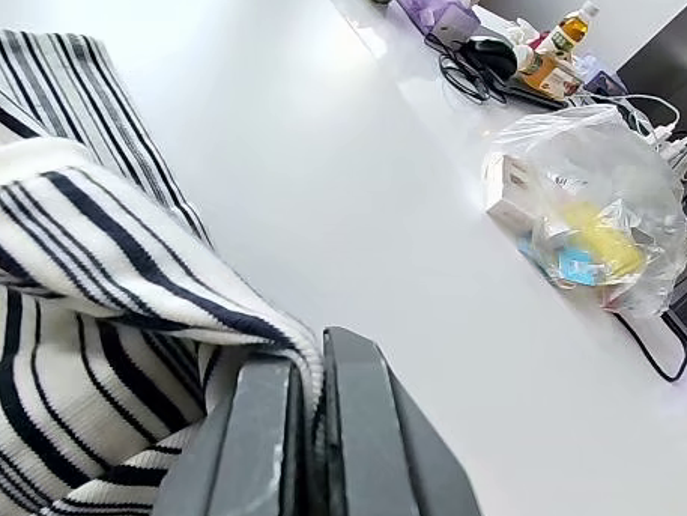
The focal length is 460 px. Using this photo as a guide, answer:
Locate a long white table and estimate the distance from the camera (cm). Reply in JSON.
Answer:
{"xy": [340, 152], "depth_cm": 43.0}

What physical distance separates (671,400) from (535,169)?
28.6 centimetres

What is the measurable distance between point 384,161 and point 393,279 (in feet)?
0.515

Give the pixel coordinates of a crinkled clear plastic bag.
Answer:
[587, 205]

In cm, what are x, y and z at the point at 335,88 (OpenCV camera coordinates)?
(-0.9, -17.8, 51.0)

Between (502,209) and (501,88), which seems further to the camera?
(501,88)

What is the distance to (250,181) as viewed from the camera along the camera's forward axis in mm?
334

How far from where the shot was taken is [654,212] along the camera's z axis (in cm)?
51.5

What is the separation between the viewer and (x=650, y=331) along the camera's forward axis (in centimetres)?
56.8

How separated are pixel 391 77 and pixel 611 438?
0.480 metres

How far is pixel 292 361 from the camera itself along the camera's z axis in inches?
2.87

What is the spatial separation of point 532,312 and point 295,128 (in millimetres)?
280

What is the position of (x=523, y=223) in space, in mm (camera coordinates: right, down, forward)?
(194, -36, 513)

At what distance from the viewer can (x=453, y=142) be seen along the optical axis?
602mm

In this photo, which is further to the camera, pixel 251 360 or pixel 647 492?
pixel 647 492

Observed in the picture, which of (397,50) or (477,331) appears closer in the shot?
(477,331)

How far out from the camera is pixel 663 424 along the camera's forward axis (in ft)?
1.471

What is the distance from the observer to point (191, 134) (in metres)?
0.328

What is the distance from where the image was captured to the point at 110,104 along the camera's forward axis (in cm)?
29.9
